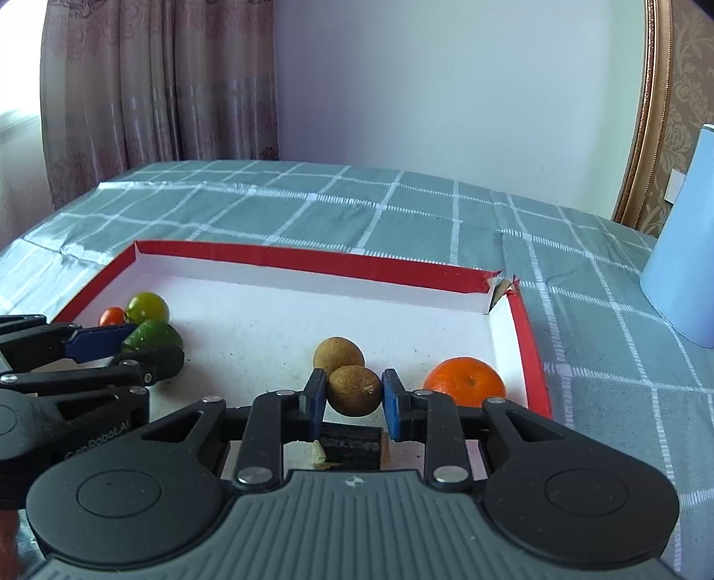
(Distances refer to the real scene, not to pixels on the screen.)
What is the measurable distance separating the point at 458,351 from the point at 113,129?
1.01 metres

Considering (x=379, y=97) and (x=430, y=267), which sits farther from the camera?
(x=379, y=97)

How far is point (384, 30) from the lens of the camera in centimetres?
80.4

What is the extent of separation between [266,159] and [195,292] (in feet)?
3.89

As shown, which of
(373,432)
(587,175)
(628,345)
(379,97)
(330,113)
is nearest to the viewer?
(373,432)

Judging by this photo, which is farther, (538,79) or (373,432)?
(538,79)

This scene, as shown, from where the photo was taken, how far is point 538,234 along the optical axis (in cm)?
37.5

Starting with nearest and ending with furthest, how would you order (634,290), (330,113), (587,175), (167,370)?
(167,370) < (634,290) < (587,175) < (330,113)

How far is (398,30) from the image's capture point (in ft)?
2.58

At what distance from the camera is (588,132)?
678mm

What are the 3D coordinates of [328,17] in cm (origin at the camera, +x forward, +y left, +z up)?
(84.5, 8.9, 96.4)

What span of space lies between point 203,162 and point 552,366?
0.67 metres

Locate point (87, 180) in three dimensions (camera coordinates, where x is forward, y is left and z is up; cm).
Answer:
(69.4, 77.6, 34.1)

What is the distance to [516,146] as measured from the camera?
2.718 ft

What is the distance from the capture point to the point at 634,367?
7.94 inches

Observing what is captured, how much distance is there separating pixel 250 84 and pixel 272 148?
0.30 metres

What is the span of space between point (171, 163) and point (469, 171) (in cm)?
84.0

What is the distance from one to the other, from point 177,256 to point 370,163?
3.192 ft

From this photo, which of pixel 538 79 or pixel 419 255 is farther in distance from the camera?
pixel 538 79

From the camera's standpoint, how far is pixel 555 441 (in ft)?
0.20

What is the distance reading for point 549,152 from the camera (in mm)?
781

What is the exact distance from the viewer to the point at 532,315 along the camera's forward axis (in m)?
0.25

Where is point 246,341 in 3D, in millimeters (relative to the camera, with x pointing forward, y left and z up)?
(216, 73, -29)
